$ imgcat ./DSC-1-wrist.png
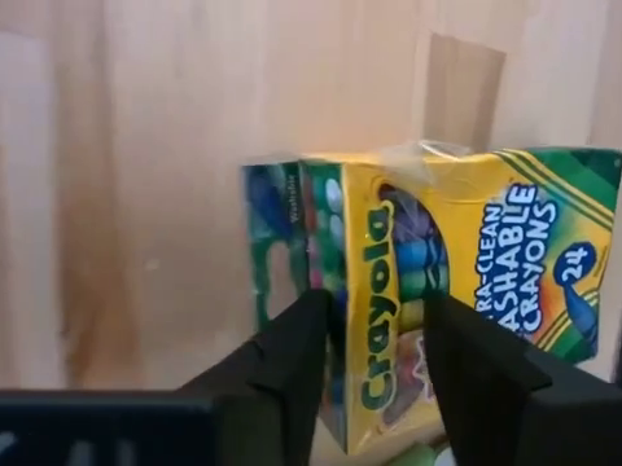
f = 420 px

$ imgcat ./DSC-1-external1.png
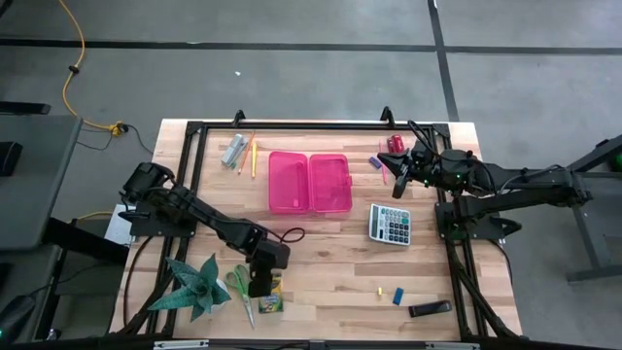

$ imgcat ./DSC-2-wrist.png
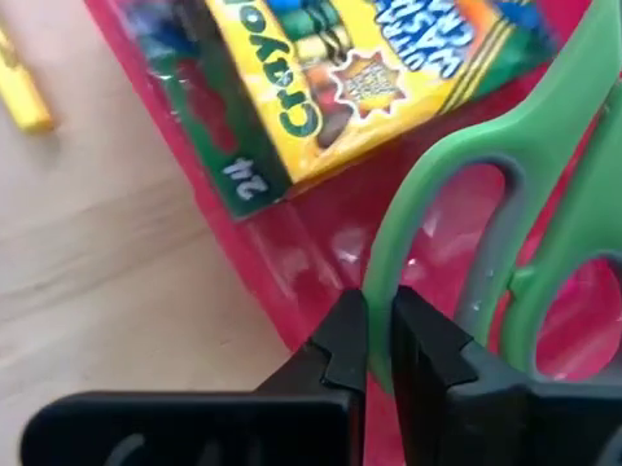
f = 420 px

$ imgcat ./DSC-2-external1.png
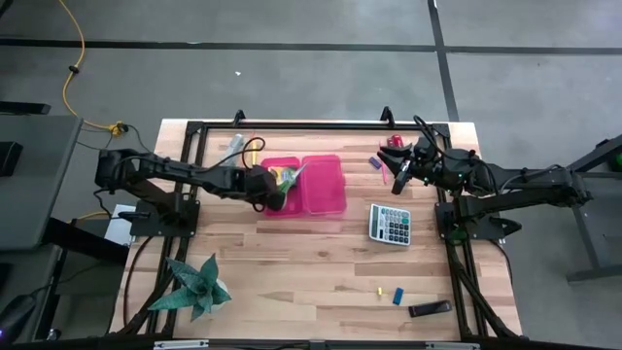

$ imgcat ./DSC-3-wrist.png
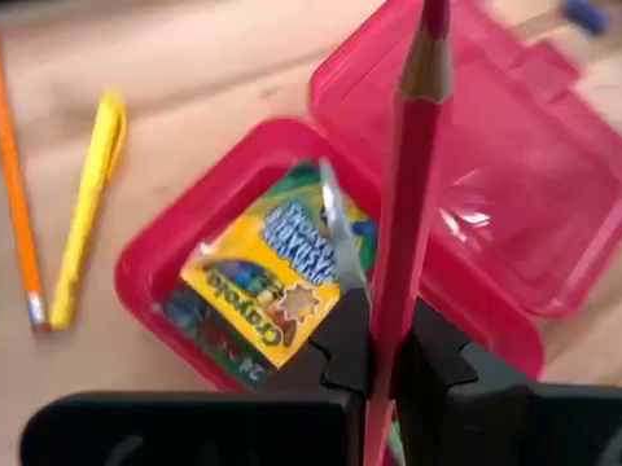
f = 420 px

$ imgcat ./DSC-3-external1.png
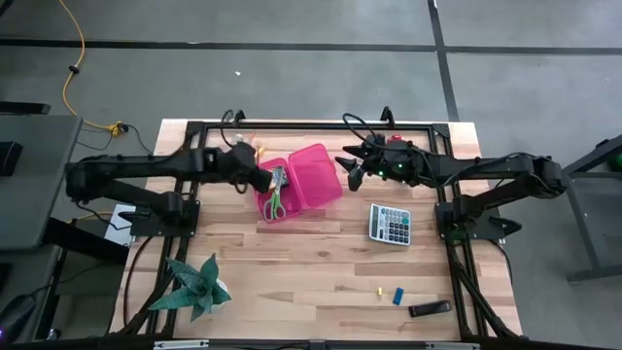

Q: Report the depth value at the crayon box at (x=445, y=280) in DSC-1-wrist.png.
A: 9.8 centimeters
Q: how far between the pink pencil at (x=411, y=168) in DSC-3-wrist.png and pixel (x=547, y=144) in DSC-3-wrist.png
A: 31.5 centimeters
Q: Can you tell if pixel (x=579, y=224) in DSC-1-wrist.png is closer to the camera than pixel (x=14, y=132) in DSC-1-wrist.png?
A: no
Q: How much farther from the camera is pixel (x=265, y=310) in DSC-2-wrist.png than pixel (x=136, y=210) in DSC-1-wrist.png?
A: 4.6 centimeters
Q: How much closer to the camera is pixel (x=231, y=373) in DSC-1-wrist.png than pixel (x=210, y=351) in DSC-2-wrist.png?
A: 7.7 centimeters
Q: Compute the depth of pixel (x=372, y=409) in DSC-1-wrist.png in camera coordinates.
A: 9.6 centimeters
